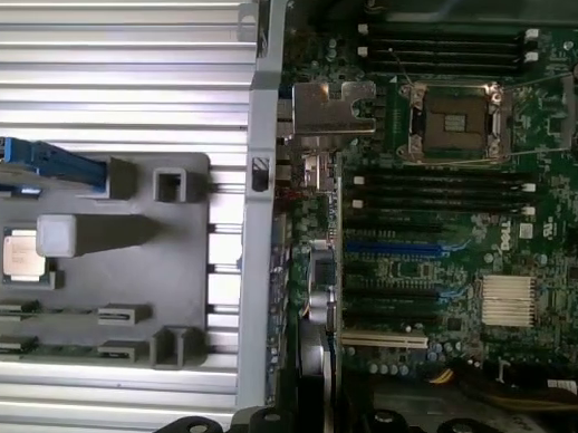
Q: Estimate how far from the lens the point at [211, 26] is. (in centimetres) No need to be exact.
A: 43 centimetres
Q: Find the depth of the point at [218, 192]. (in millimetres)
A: 429 millimetres
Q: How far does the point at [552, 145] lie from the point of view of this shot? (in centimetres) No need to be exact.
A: 39 centimetres
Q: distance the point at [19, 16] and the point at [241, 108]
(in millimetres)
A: 252 millimetres
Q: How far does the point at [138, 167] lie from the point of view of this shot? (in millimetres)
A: 427 millimetres
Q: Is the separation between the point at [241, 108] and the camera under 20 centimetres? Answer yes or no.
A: No
